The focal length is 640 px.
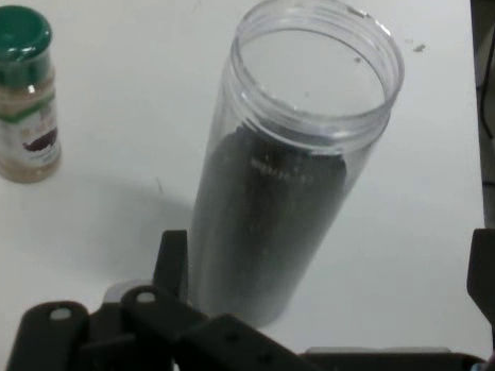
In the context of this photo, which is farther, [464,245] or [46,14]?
[46,14]

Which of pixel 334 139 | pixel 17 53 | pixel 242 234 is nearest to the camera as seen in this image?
pixel 334 139

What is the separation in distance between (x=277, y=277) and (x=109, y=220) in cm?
11.8

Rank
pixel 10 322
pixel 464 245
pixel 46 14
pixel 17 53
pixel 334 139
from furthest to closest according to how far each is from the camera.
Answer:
pixel 46 14 > pixel 464 245 > pixel 10 322 > pixel 17 53 > pixel 334 139

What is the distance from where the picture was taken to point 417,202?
420mm

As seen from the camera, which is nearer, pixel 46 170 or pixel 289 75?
pixel 289 75

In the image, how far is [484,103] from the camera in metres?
1.250

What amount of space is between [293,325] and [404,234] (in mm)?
98

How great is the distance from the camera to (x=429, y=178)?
43.3cm

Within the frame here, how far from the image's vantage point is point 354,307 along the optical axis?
37.0cm

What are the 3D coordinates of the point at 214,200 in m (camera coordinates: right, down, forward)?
(-0.014, 0.006, 0.275)

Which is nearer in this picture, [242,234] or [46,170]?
[242,234]

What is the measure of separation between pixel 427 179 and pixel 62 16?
281mm

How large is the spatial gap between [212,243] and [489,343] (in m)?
0.179

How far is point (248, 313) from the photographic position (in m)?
0.336

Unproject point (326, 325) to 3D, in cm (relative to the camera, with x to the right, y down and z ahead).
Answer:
(4.4, 7.8, 36.0)

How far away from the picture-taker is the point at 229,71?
0.750ft

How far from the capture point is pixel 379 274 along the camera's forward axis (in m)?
0.384

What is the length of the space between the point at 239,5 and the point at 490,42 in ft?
2.696

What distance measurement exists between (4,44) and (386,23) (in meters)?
0.319

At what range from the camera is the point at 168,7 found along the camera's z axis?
48.5 centimetres

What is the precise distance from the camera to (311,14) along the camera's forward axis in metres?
0.239

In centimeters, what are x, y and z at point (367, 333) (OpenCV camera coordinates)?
(6.7, 8.2, 36.2)
